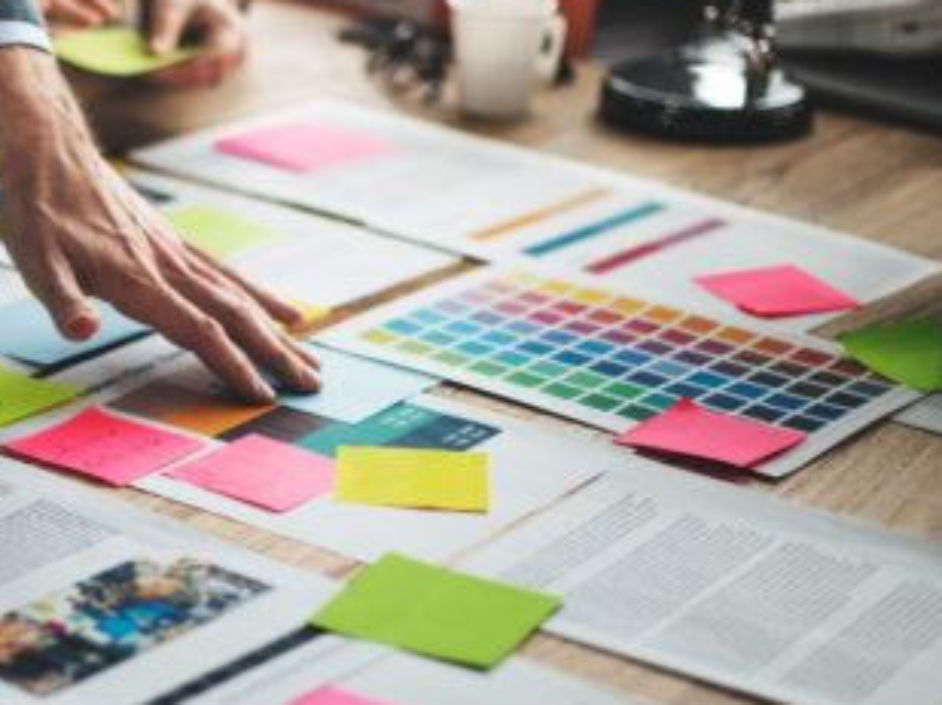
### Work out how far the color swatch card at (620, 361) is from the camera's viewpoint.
Approximately 64.4 in.

